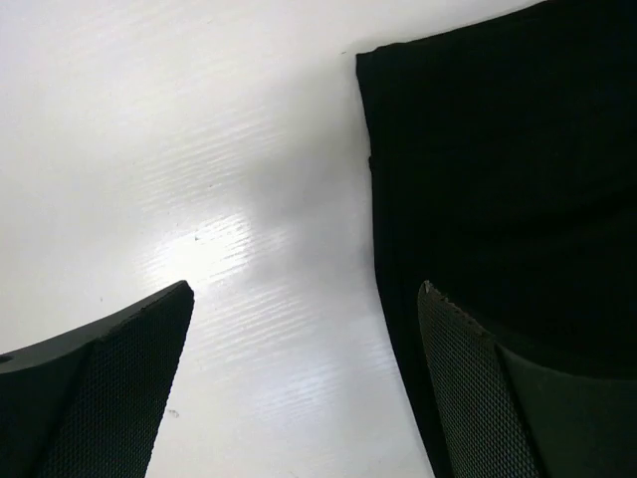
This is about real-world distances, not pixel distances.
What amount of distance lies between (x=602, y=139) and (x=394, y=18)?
0.477 feet

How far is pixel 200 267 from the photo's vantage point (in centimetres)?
25.3

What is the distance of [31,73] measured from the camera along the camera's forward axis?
0.763 ft

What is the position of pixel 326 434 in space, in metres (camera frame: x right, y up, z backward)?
(0.006, -0.135, -0.274)

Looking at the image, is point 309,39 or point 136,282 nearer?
point 309,39

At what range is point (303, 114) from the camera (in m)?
0.236

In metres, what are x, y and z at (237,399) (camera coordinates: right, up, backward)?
(-0.056, -0.109, -0.270)

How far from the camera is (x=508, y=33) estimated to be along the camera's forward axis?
8.87 inches

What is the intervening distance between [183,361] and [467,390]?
21.7 centimetres

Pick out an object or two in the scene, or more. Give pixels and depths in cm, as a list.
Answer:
- clothing [499, 179]: 23.9 cm

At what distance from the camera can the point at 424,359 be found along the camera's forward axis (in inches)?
10.21

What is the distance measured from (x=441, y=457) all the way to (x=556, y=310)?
12.9 centimetres

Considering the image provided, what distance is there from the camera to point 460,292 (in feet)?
0.824

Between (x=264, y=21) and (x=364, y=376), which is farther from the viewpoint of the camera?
(x=364, y=376)

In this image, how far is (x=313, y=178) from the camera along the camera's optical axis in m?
0.243

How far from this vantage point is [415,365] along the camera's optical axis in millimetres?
260

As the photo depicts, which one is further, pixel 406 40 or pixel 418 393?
pixel 418 393

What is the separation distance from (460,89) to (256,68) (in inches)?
4.79
